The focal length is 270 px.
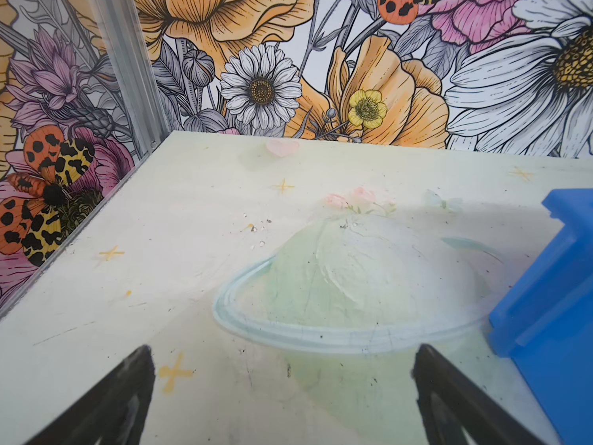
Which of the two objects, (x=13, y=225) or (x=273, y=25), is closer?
(x=13, y=225)

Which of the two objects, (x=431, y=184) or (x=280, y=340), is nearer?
(x=280, y=340)

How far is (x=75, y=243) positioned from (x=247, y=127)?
0.979ft

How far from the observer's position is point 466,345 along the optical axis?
0.690 feet

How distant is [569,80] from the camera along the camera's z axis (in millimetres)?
366

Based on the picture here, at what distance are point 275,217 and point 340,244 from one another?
79 mm

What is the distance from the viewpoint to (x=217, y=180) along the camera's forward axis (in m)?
0.35

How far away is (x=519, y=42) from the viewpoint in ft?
1.13

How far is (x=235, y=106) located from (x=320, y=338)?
37.1cm

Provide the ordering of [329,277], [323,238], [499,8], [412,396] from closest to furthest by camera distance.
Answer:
[412,396] → [329,277] → [323,238] → [499,8]

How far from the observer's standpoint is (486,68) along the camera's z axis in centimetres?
36.5

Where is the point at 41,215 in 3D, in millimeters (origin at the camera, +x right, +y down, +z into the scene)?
(-293, -7, 293)

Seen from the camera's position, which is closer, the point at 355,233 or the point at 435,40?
the point at 355,233

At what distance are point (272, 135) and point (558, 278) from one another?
15.84 inches

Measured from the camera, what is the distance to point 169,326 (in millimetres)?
211

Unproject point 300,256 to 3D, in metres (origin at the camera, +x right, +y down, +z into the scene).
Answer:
(0.003, 0.031, 0.265)

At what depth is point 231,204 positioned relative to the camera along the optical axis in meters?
0.32

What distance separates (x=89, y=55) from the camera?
332mm

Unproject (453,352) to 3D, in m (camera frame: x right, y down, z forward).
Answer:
(0.116, 0.090, 0.206)

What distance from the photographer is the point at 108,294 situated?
0.23 metres

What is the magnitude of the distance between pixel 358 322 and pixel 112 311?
0.664ft

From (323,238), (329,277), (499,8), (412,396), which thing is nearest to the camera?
(412,396)

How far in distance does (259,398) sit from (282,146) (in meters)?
0.32
